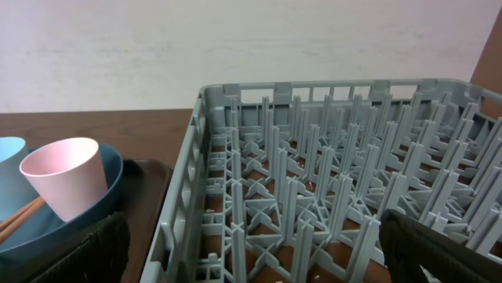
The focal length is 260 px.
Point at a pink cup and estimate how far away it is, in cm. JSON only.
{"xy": [74, 175], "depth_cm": 26.5}
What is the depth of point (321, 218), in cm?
29.3
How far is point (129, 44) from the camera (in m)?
0.53
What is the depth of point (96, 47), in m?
0.53
